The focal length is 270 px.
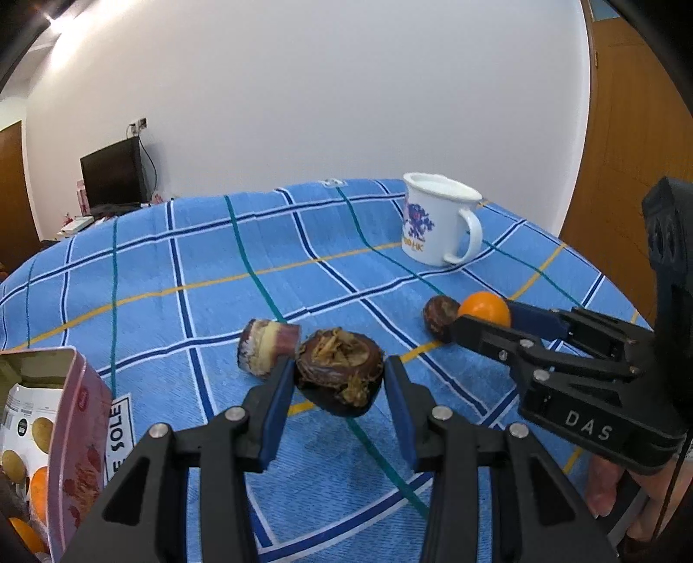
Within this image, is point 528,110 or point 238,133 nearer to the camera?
point 528,110

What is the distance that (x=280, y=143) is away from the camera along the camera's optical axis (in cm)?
109.0

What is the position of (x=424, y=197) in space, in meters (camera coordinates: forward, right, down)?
(0.263, 0.092, -0.108)

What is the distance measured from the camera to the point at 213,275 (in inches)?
9.91

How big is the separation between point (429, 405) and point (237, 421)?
2.49 inches

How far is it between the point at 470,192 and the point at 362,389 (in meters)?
0.28

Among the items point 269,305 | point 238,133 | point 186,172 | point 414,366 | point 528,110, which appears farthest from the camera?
point 186,172

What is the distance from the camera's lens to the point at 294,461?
0.12 m

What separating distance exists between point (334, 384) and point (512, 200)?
135.6cm

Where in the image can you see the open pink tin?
(65, 416)

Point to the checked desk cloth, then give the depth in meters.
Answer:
(173, 276), 0.239 meters

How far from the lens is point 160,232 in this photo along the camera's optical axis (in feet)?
0.82

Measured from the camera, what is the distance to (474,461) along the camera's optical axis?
0.05 metres

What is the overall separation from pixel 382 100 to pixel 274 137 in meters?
0.53

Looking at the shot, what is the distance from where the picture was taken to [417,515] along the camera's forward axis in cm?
9.8

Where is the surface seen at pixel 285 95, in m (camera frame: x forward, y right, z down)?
(0.940, -0.247, -0.923)

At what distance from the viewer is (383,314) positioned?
22.8cm

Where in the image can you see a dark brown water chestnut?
(339, 376)

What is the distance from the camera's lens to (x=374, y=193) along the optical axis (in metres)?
0.36

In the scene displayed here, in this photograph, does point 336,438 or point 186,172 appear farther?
point 186,172
